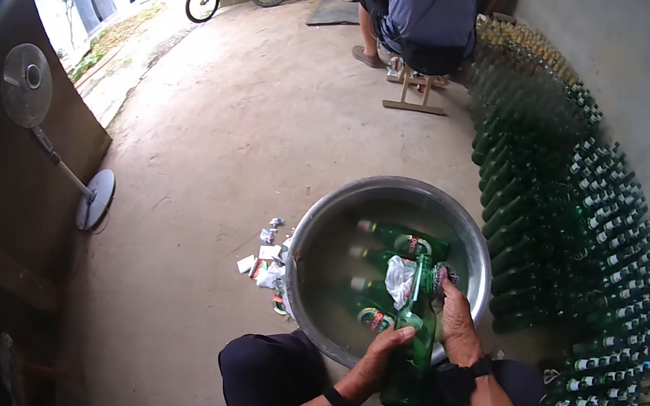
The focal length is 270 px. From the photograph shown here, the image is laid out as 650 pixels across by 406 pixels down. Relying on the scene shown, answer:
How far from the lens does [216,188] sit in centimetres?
109.0

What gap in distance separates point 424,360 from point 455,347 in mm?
56

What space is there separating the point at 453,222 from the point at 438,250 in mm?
80

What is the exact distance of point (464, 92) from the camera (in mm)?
1301

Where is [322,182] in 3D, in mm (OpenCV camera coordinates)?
(-8, -78, 1077)

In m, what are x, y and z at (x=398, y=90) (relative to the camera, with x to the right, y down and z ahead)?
(0.355, -0.579, 1.280)

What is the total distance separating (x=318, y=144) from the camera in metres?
1.179

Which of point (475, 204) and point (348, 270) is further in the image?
point (475, 204)

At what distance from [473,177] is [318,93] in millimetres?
866

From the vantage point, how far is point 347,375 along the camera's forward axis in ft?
1.184

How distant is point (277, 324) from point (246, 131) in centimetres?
87.6

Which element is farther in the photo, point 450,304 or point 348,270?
point 348,270

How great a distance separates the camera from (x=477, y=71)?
3.784 ft

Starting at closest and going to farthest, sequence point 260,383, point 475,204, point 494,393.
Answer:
1. point 494,393
2. point 260,383
3. point 475,204

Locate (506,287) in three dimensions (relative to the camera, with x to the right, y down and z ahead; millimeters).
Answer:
(598, 282, 732)

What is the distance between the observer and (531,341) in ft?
2.228

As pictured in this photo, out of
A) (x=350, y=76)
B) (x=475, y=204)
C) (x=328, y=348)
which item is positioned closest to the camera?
(x=328, y=348)

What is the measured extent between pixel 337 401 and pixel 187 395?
2.212 feet

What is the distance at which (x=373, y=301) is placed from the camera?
587mm

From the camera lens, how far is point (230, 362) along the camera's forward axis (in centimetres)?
36.1

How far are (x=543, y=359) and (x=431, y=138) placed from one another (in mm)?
1028

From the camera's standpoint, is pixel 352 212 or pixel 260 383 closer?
pixel 260 383

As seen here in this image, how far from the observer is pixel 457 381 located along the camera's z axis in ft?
0.993
